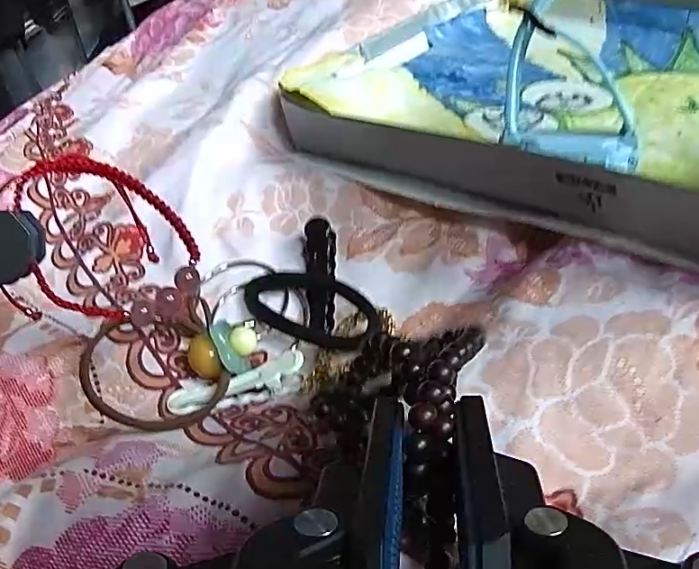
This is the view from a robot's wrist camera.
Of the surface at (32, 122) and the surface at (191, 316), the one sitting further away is the surface at (32, 122).
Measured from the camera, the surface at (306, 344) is 0.224 m away.
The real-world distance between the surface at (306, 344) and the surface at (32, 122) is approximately 0.373 m.
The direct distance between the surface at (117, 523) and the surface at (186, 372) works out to 0.087 m.
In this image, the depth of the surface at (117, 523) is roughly 0.142 m.
